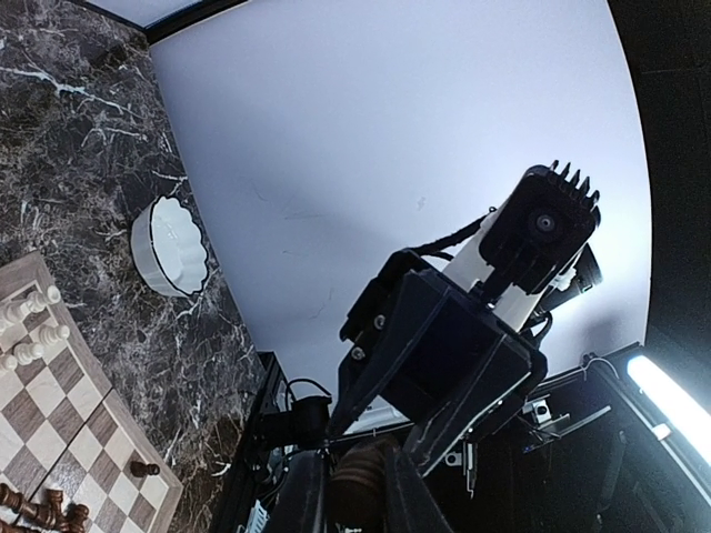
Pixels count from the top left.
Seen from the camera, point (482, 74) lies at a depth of 64 centimetres.
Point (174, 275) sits 49 centimetres from the camera.
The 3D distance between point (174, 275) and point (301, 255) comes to 31 centimetres.
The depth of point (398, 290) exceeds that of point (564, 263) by 3 centimetres.
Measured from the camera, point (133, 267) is 42 centimetres away.
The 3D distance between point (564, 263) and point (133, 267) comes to 45 centimetres.
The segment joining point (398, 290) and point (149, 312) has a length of 38 centimetres.
